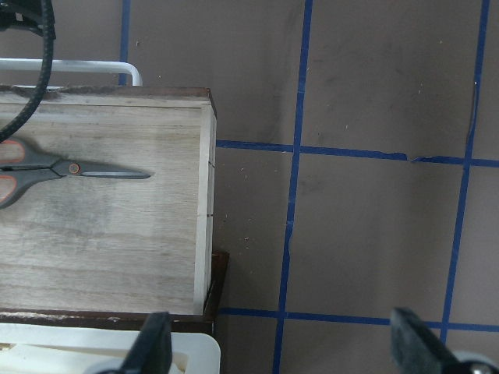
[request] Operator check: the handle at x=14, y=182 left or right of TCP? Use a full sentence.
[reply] From the hand's current position, the handle at x=14, y=182 is to the left.
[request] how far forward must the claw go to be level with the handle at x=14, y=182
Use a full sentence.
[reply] Depth-wise, along the approach, the handle at x=14, y=182 lies in front of the fingers by 0.23 meters.
